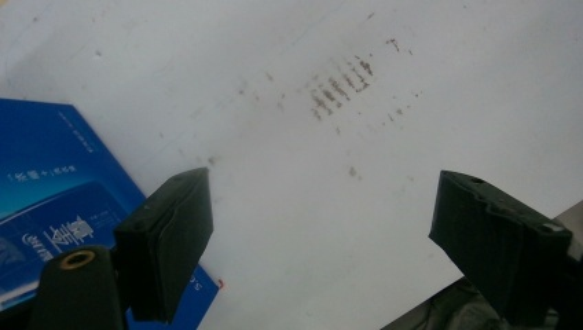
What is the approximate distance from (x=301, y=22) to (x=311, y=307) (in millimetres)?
295

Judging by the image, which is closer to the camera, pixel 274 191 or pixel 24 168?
pixel 24 168

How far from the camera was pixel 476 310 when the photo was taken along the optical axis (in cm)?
32.3

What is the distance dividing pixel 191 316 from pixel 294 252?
0.115 meters

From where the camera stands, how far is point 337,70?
0.954ft

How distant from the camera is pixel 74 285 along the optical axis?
56mm

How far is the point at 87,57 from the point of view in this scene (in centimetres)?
29.8

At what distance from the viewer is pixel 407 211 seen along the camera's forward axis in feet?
1.006

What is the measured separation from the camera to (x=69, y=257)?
6.4cm

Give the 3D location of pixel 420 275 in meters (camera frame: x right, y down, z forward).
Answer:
(0.136, 0.117, 0.316)

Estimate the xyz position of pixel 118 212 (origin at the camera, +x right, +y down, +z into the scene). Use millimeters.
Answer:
(-153, 42, 263)

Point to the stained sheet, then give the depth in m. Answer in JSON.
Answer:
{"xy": [384, 138], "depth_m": 0.298}

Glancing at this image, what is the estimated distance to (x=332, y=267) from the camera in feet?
1.042

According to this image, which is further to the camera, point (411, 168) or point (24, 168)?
point (411, 168)

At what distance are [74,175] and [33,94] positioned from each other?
132 millimetres

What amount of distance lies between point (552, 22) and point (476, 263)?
321 millimetres

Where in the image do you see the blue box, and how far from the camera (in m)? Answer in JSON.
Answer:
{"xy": [47, 200], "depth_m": 0.210}

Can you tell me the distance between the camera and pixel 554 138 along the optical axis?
0.957ft
